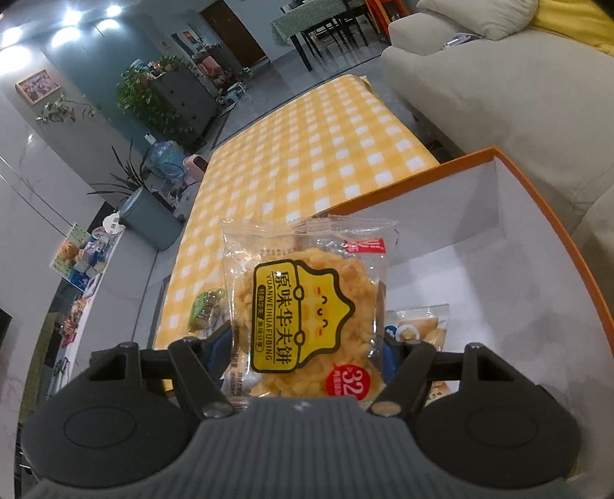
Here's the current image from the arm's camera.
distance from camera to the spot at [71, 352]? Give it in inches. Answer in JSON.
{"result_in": 42.1}
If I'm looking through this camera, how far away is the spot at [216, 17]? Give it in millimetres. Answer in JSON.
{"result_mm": 3609}
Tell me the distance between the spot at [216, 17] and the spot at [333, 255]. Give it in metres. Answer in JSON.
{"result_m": 5.740}
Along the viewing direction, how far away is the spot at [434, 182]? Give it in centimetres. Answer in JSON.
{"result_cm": 23.5}
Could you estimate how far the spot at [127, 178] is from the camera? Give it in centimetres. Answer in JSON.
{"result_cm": 191.7}
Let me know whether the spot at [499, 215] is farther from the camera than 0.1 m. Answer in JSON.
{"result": true}
